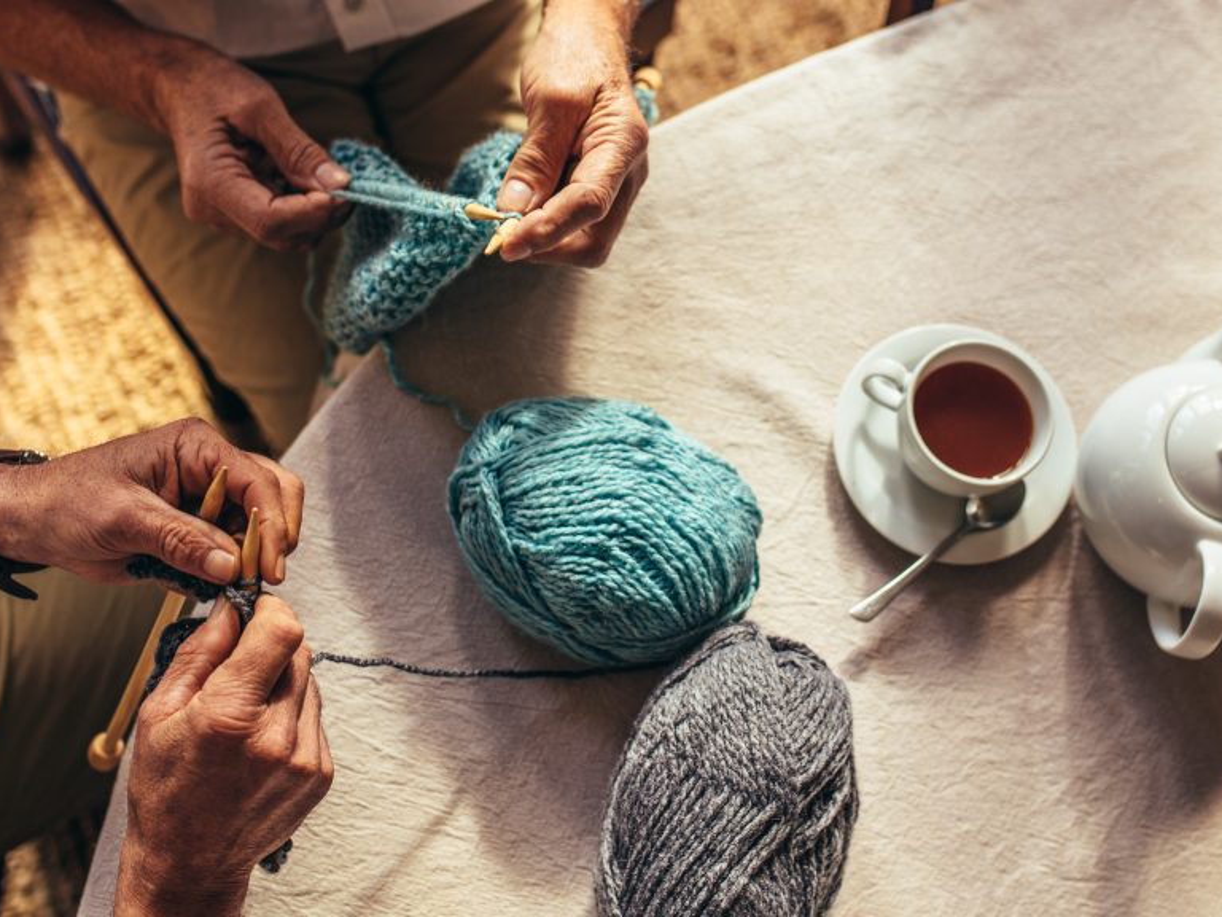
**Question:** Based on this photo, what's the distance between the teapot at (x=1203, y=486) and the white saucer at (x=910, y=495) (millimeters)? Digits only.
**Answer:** 165

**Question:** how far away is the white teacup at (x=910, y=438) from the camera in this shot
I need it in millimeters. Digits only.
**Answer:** 695

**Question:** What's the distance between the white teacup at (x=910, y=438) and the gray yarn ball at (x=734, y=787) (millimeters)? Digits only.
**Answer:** 227

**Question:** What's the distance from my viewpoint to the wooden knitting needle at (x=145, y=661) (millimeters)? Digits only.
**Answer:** 685

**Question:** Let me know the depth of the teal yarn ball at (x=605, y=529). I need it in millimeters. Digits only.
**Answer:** 631

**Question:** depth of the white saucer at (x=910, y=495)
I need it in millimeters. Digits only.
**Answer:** 729

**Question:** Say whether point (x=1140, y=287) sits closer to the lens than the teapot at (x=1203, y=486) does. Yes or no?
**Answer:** No.

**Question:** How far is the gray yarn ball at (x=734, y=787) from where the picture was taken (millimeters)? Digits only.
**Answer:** 612

